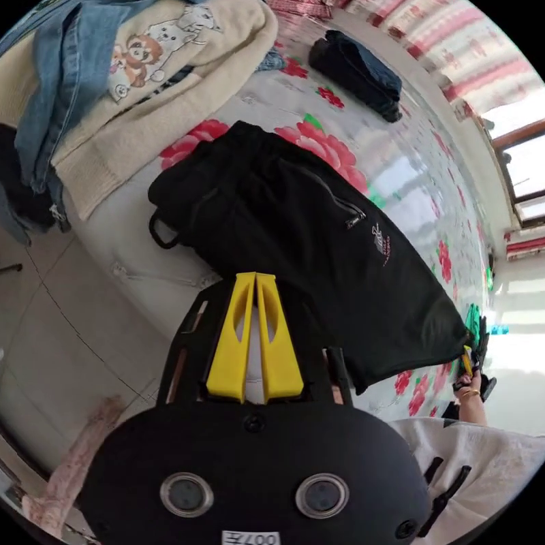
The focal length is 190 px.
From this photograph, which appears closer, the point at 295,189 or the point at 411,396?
the point at 295,189

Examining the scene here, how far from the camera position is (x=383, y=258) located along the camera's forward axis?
1.129 feet

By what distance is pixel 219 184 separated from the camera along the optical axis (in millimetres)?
205

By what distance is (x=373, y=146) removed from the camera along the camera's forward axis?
441 mm

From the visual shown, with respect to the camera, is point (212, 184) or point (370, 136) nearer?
point (212, 184)

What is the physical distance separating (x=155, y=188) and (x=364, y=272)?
337mm

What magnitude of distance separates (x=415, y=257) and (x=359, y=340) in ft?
0.910

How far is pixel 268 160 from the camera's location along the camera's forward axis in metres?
0.241

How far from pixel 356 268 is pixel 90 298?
4.351 feet

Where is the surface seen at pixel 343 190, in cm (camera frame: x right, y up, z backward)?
(12.6, 14.2, -30.5)

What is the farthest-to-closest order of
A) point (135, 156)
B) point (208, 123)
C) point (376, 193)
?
point (376, 193) → point (208, 123) → point (135, 156)

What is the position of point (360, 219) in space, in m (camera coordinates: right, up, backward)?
(0.146, 0.087, -0.295)

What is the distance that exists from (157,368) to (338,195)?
1219 mm

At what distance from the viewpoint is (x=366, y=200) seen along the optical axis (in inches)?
13.14

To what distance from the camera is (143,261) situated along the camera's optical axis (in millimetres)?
209

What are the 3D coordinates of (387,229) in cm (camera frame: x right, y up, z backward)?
(25.0, 9.3, -36.7)

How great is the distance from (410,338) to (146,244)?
0.574 meters

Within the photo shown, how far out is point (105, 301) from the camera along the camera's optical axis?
2.764ft

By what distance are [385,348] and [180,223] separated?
0.419 m

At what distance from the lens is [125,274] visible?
0.206 metres

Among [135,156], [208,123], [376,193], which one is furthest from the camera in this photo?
[376,193]

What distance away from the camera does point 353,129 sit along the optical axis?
1.372 feet
